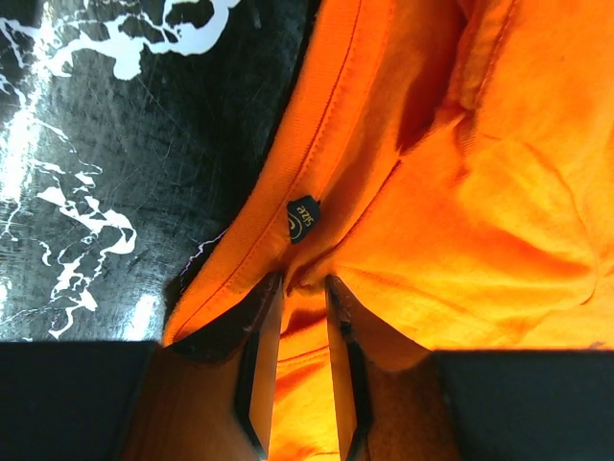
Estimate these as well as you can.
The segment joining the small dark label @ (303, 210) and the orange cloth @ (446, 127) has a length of 0.052 m.
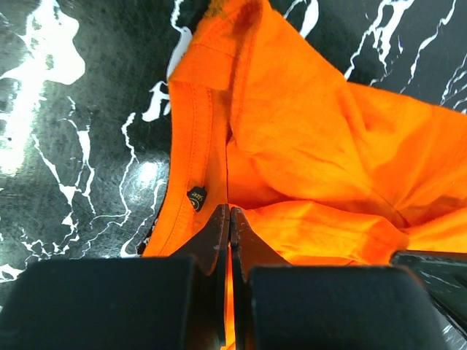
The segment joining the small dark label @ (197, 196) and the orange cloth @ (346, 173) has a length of 0.107 m.
